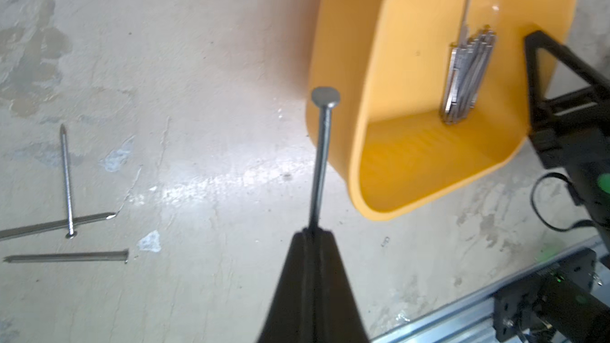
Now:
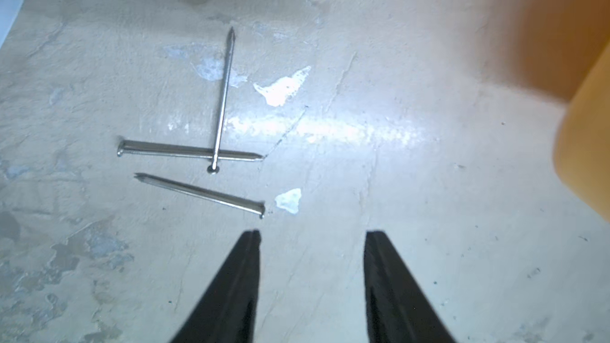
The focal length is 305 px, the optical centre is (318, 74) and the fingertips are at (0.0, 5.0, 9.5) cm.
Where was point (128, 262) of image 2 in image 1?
[14, 338]
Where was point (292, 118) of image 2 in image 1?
[132, 177]
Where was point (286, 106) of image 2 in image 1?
[123, 169]
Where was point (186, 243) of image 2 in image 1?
[66, 305]
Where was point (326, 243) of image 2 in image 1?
[195, 268]
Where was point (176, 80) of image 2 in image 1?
[23, 174]
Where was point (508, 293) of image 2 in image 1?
[372, 265]
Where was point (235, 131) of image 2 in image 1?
[85, 199]
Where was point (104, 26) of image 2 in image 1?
out of view
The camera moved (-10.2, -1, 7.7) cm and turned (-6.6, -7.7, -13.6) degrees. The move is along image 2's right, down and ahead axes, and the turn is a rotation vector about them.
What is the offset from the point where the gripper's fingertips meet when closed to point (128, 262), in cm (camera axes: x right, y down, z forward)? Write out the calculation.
Same point in image 1: (14, 338)
Lens distortion: small
With the camera's turn undone = (14, 338) rotated by (6.6, 7.7, 13.6) degrees = (65, 199)
Disparity in x = 65 − 128 = -63 px
Pixels from centre = 65 − 318 = -253 px
Depth = (focal length × move right − pixels from centre × move ahead) ÷ disparity = (305 × (-10.2) − (-253) × 7.7) ÷ (-63) = (-3111 − (-1948.1)) ÷ (-63) = -1162.9 ÷ (-63) = 18.5 cm
Right of the camera ≈ -11.5 cm
Down from the camera ≈ 10.7 cm
From the fingertips = (right, down, depth) − fingertips = (-11.5, 10.7, 18.5) − (0.0, 5.0, 9.5) = (-11.5, 5.7, 9.0) cm
Would the fingertips close on that exact spot? no
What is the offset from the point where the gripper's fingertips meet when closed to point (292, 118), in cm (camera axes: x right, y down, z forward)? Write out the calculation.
Same point in image 1: (132, 177)
Lens distortion: small
With the camera's turn undone = (132, 177) rotated by (6.6, 7.7, 13.6) degrees = (175, 96)
Disparity in x = 175 − 292 = -117 px
Pixels from centre = 175 − 318 = -143 px
Depth = (focal length × move right − pixels from centre × move ahead) ÷ disparity = (305 × (-10.2) − (-143) × 7.7) ÷ (-117) = (-3111 − (-1101.1)) ÷ (-117) = -2009.9 ÷ (-117) = 17.2 cm
Right of the camera ≈ -1.5 cm
Down from the camera ≈ 2.3 cm
From the fingertips = (right, down, depth) − fingertips = (-1.5, 2.3, 17.2) − (0.0, 5.0, 9.5) = (-1.5, -2.7, 7.7) cm
Would the fingertips close on that exact spot? no
